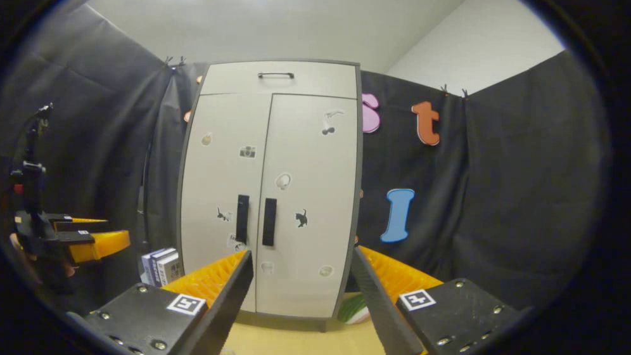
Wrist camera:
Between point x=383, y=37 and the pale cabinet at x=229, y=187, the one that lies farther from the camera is point x=383, y=37.
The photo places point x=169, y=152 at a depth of 75 centimeters.
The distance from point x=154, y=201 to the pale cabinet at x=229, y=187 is 53 centimeters.
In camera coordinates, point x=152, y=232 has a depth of 70 centimeters.
